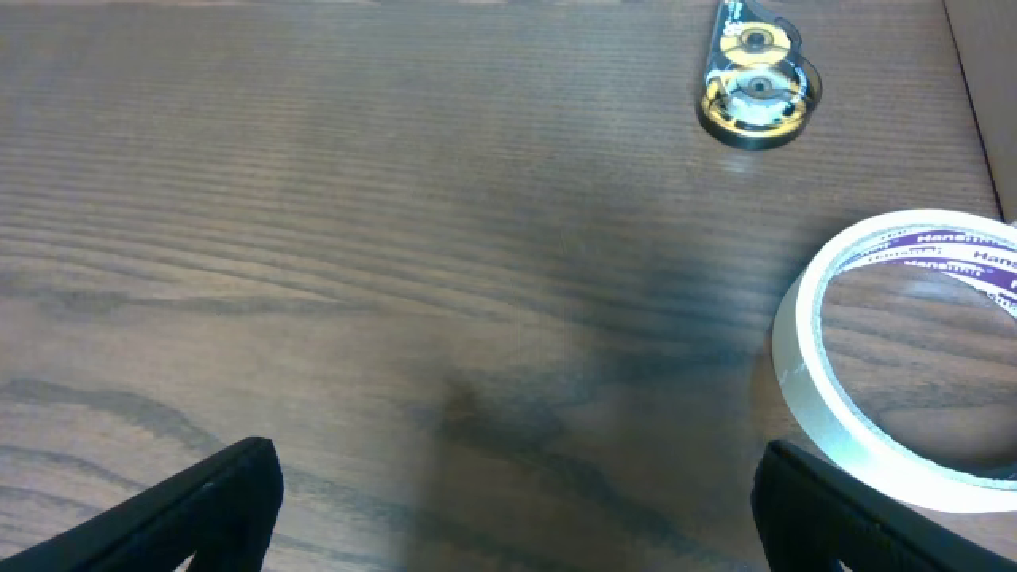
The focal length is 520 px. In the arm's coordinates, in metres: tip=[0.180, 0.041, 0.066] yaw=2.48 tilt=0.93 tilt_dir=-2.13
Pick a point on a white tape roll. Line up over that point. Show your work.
White tape roll: pixel (955, 243)
Where the gripper would land: (540, 501)
Offset right in the image ≈ 0.139 m
Offset up in the image ≈ 0.078 m
Image right, in the arm's axes = (cos(yaw), sin(yaw)) = (cos(2.48), sin(2.48)) = (-0.789, 0.614)
Image up, in the arm's axes = (-sin(yaw), cos(yaw)) = (-0.614, -0.789)
Move = offset right × image right + offset up × image up = 0.139 × (-0.789, 0.614) + 0.078 × (-0.614, -0.789) = (-0.158, 0.024) m
Target = tip + move = (0.180, 0.041) + (-0.158, 0.024) = (0.022, 0.065) m
Length of the move = √((-0.158)² + 0.024²) = 0.160 m
Lined up already (within 0.02 m)? 0.160 ≥ 0.02, so no
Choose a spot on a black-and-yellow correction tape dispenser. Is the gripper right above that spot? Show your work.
Black-and-yellow correction tape dispenser: pixel (760, 80)
Where the gripper would land: (540, 501)
Offset right in the image ≈ 0.094 m
Offset up in the image ≈ 0.162 m
Image right, in the arm's axes = (cos(yaw), sin(yaw)) = (cos(2.48), sin(2.48)) = (-0.789, 0.614)
Image up, in the arm's axes = (-sin(yaw), cos(yaw)) = (-0.614, -0.789)
Move = offset right × image right + offset up × image up = 0.094 × (-0.789, 0.614) + 0.162 × (-0.614, -0.789) = (-0.174, -0.070) m
Target = tip + move = (0.180, 0.041) + (-0.174, -0.070) = (0.006, -0.029) m
Length of the move = √((-0.174)² + (-0.070)²) = 0.188 m
Lined up (within 0.02 m)? 0.188 ≥ 0.02, so no
